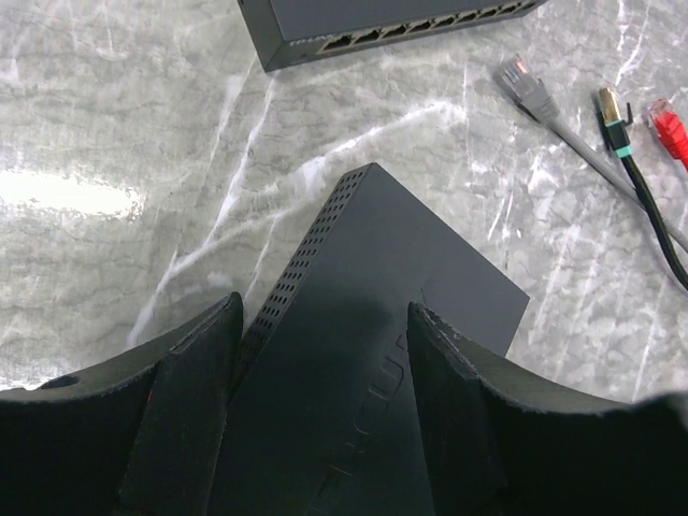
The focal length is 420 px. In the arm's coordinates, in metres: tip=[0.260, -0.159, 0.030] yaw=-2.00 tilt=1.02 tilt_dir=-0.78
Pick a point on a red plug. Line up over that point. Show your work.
Red plug: at (670, 128)
Spot straight below the gripper: (325, 310)
Error right in the picture ≈ 0.248 m
Error up in the picture ≈ 0.112 m
Picture right, in the arm's axes = (cos(yaw), sin(yaw)) = (cos(-2.00), sin(-2.00)) = (-0.416, -0.909)
Picture up, in the arm's axes = (-sin(yaw), cos(yaw)) = (0.909, -0.416)
Move = error right × picture right + error up × picture up = 0.248 × (-0.416, -0.909) + 0.112 × (0.909, -0.416) = (-0.001, -0.272) m
Target = tip + move = (0.260, -0.159) + (-0.001, -0.272) = (0.259, -0.431) m
Distance to move = √((-0.001)² + (-0.272)²) = 0.272 m
Lined up before moving (within 0.02 m)? 0.272 ≥ 0.02, so no
